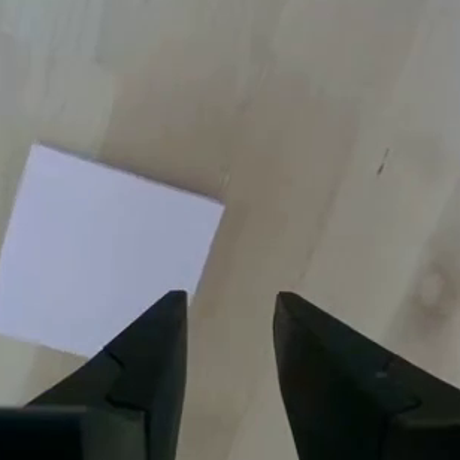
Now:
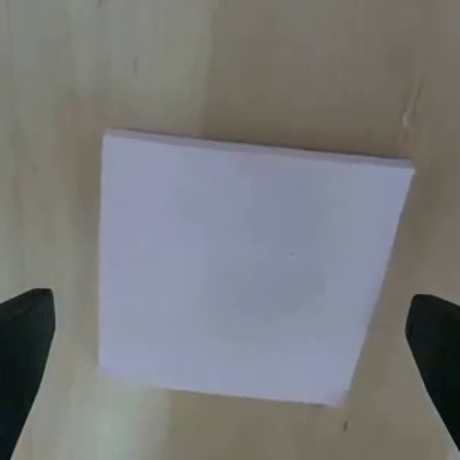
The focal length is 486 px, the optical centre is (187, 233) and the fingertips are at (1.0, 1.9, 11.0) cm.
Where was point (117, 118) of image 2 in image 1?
[44, 137]
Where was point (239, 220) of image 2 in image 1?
[113, 222]
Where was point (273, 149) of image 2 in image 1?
[142, 178]
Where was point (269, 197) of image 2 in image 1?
[134, 210]
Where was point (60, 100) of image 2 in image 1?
[8, 118]
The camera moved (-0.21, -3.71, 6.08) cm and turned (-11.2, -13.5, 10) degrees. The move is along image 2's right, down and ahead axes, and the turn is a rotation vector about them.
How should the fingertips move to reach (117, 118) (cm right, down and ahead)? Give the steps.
Same point in image 1: (44, 137)
Lens distortion: small
With the camera's turn undone = (44, 137) rotated by (11.2, 13.5, -10) degrees = (135, 57)
Disparity in y = 57 - 118 = -61 px
Pixels from centre = 57 - 233 = -176 px
Depth = (focal length * move down - pixels from centre * move ahead) / disparity = (486 * (-3.71) - (-176) * 6.08) / (-61) = (-1803.06 - (-1070.08)) / (-61) = -732.98 / (-61) = 12.0 cm
Right of the camera = (x - centre x) * depth / focal length = (117 - 187) * 12.0 / 486 = -1.7 cm
Down from the camera = (y - centre y) * depth / focal length = (118 - 233) * 12.0 / 486 = -2.8 cm
From the fingertips = (right, down, depth) - fingertips = (-1.7, -2.8, 12.0) - (1.0, 1.9, 11.0) = (-2.7, -4.7, 1.0) cm
Between the fingers? no
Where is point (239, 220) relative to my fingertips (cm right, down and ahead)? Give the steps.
Same point in image 1: (113, 222)
Lens distortion: small
With the camera's turn undone = (113, 222) rotated by (11.2, 13.5, -10) degrees = (218, 129)
Disparity in y = 129 - 220 = -91 px
Pixels from centre = 129 - 233 = -104 px
Depth = (focal length * move down - pixels from centre * move ahead) / disparity = (486 * (-3.71) - (-104) * 6.08) / (-91) = (-1803.06 - (-632.32)) / (-91) = -1170.74 / (-91) = 12.9 cm
Right of the camera = (x - centre x) * depth / focal length = (239 - 187) * 12.9 / 486 = 1.4 cm
Down from the camera = (y - centre y) * depth / focal length = (220 - 233) * 12.9 / 486 = -0.3 cm
From the fingertips = (right, down, depth) - fingertips = (1.4, -0.3, 12.9) - (1.0, 1.9, 11.0) = (0.4, -2.2, 1.9) cm
Between the fingers? no
